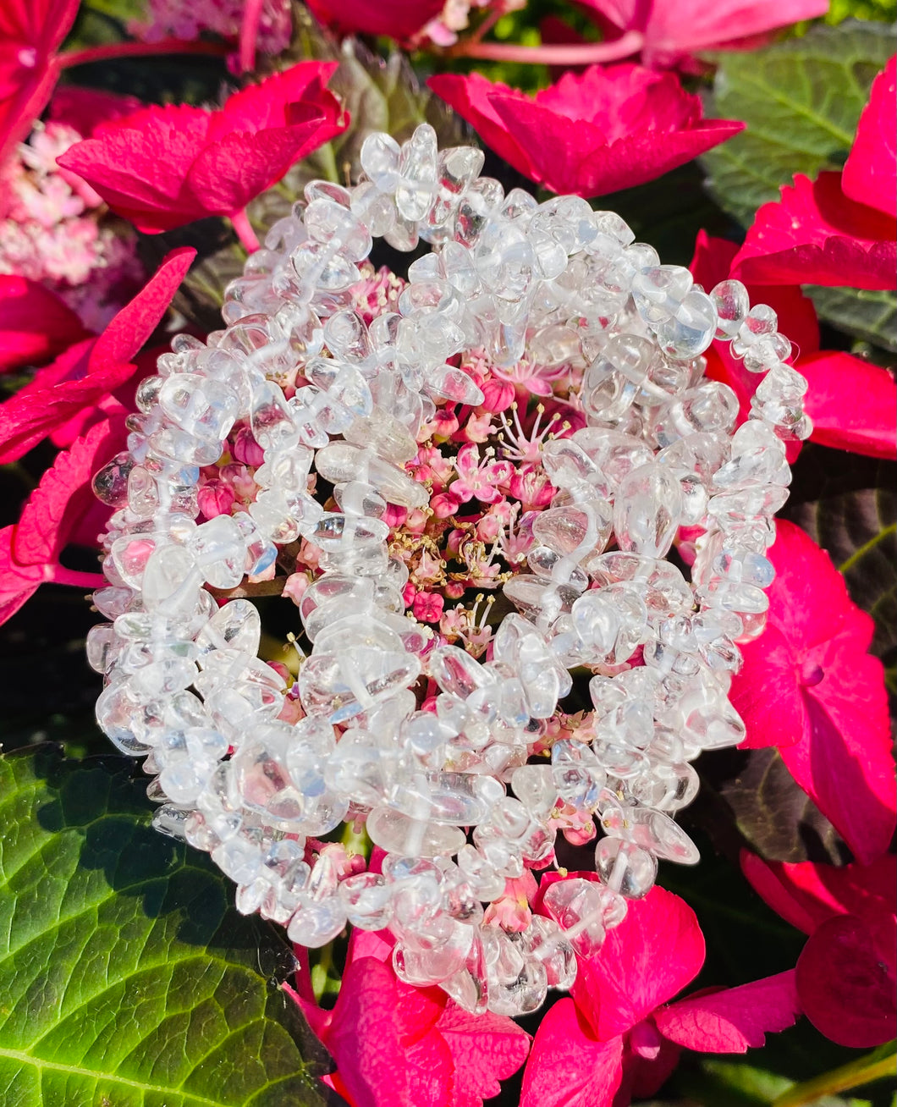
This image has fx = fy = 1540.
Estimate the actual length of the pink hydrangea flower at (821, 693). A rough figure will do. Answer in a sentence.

The maximum extent of the pink hydrangea flower at (821, 693) is roughly 0.03 m.

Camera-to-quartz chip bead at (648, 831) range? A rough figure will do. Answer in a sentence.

The camera's distance to the quartz chip bead at (648, 831) comes out to 0.14 m.

